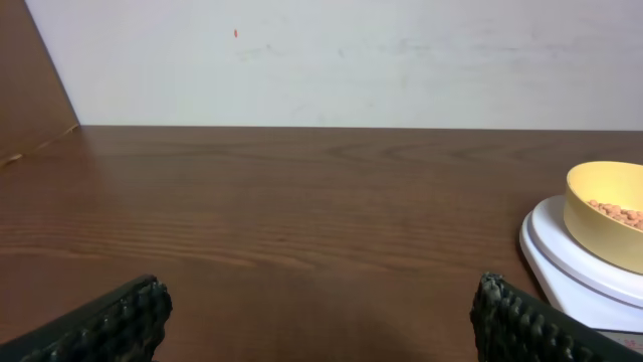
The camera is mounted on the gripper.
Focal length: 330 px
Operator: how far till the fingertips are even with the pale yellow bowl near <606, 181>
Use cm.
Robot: 21.2 centimeters forward.
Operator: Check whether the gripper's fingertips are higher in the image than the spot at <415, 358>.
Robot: Yes.
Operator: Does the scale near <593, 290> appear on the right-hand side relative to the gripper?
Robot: yes
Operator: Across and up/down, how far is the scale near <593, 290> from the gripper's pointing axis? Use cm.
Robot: Move 21.9 centimeters right and 12.1 centimeters down.
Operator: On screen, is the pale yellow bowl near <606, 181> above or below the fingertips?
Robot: The pale yellow bowl near <606, 181> appears above the fingertips in the 2D image.
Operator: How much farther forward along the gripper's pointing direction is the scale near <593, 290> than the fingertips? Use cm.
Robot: Something like 12.6 centimeters.
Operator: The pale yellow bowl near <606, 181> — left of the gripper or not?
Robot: no
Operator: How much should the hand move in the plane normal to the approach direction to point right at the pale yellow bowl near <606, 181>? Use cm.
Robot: You'd move 27.6 centimeters right and 6.6 centimeters down.
